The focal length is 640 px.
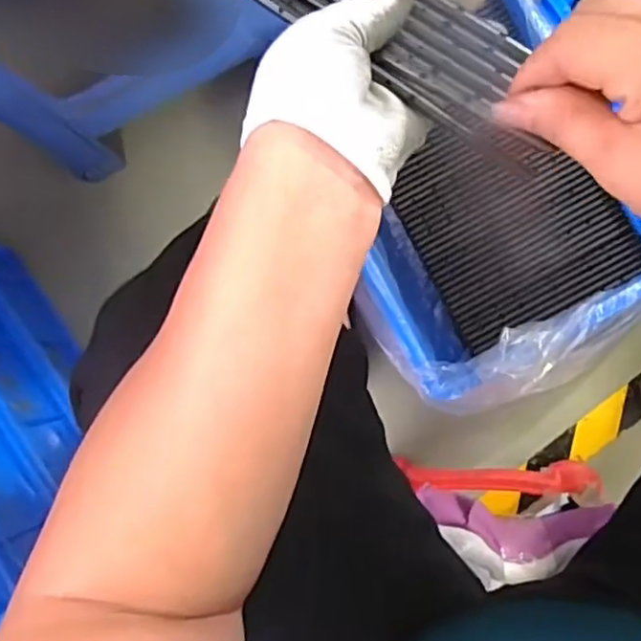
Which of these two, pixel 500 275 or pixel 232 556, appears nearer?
pixel 232 556

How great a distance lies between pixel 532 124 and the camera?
24.9cm

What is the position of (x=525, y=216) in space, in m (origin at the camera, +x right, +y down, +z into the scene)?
(0.229, -0.115, 0.680)

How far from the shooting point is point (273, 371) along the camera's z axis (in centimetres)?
27.1

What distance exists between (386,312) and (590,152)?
46.0cm

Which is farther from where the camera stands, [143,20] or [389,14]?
[143,20]

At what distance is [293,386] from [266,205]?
0.077 meters

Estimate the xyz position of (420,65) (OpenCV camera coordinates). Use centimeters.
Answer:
(4.9, -12.3, 29.5)

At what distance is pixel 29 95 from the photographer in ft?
2.182

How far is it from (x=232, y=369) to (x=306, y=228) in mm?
64

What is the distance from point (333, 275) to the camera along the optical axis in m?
0.271

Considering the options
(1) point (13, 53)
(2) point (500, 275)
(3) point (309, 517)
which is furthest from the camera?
(2) point (500, 275)

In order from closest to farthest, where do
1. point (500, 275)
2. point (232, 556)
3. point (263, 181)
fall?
point (263, 181), point (232, 556), point (500, 275)

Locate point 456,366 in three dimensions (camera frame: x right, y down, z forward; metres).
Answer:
(0.145, 0.047, 0.666)

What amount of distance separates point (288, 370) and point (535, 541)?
1.169ft

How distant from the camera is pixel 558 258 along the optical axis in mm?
674

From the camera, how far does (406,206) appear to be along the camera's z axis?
28.41 inches

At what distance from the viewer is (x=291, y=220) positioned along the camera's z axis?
0.853 ft

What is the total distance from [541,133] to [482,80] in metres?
0.065

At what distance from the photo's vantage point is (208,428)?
271mm

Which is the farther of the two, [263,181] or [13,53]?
[13,53]

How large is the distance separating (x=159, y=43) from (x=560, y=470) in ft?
2.091

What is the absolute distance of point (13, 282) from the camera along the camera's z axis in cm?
80.5
